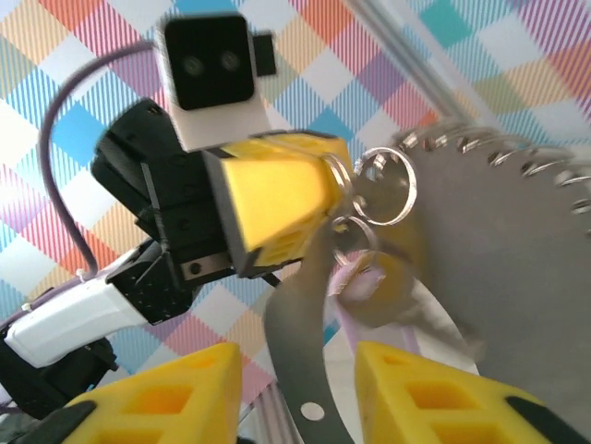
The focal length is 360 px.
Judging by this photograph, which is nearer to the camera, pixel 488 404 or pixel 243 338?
pixel 488 404

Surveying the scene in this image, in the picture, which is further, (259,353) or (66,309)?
(259,353)

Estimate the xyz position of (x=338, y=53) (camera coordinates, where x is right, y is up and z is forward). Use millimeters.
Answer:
(101, 362, 771)

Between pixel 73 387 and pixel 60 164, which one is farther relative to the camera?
pixel 60 164

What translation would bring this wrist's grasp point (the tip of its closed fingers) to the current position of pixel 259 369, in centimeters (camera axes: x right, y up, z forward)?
(-7.2, -29.5, 72.6)

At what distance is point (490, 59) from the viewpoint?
65.4cm

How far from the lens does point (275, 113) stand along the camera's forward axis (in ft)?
2.486

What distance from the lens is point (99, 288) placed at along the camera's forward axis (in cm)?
30.3

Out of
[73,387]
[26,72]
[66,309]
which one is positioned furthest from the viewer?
[26,72]

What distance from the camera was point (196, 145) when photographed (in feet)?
0.603

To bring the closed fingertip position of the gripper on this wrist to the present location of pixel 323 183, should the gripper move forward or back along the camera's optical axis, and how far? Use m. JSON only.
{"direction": "forward", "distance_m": 0.021}

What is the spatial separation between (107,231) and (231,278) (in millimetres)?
264

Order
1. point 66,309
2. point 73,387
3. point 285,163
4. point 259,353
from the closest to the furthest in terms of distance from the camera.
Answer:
point 285,163 → point 66,309 → point 73,387 → point 259,353

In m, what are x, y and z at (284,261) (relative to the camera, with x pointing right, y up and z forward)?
(-0.003, -0.016, 0.151)

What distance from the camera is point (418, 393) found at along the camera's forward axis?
0.070m

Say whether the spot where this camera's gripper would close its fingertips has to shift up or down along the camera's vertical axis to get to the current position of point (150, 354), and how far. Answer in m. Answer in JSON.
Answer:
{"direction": "down", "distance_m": 0.243}

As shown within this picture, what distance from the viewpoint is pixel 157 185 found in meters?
0.169

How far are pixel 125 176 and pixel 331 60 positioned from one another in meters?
0.645

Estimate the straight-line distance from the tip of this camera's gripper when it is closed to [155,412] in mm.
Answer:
35

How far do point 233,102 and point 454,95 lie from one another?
767 mm

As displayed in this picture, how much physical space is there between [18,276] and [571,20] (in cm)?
101.1

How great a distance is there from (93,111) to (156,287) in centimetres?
55.4

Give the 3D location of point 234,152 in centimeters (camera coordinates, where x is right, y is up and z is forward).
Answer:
(-2.2, 2.8, 14.2)

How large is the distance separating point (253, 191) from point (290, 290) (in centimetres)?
3.6

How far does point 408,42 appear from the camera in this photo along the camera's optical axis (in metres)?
0.770

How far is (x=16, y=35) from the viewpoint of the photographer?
646 millimetres

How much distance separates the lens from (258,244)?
12.7 cm
